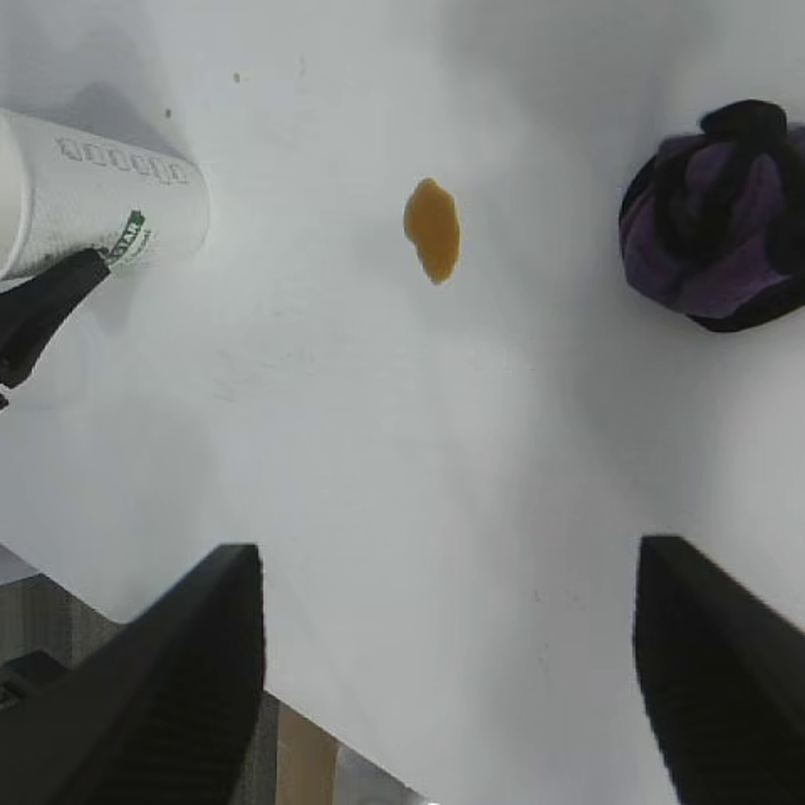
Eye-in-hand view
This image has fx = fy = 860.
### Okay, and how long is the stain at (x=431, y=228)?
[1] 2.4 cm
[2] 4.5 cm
2

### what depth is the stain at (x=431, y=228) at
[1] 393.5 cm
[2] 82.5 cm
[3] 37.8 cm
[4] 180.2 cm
3

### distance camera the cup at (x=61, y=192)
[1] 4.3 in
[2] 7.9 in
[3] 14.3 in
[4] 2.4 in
3

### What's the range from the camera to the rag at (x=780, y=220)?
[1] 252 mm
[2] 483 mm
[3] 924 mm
1

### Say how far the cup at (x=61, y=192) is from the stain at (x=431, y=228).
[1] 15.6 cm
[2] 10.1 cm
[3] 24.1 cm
1

